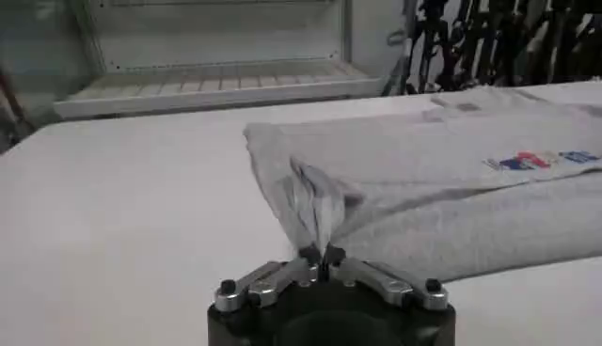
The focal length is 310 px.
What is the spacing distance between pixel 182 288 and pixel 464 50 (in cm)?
124.3

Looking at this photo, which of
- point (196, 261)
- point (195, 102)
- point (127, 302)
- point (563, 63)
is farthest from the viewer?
point (563, 63)

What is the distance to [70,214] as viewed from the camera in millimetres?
286

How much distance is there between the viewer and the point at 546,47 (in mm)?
1184

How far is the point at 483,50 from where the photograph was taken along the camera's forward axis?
3.779ft

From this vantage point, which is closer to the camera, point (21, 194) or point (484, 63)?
point (21, 194)

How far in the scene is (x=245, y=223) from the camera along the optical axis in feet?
0.897

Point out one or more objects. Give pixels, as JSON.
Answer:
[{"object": "cloth", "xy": [310, 201]}]

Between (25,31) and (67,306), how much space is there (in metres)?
0.863

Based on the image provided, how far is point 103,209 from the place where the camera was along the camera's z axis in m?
0.294

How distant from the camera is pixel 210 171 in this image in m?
0.355

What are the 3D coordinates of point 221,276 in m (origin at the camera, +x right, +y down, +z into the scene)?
(-0.058, 0.071, 0.221)

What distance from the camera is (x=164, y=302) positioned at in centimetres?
20.3

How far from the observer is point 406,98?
58.8cm

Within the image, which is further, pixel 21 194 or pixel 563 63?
pixel 563 63

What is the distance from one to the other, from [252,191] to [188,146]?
5.92 inches

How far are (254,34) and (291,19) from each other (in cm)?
14.9

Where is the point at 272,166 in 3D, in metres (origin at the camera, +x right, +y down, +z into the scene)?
(-0.033, -0.011, 0.348)
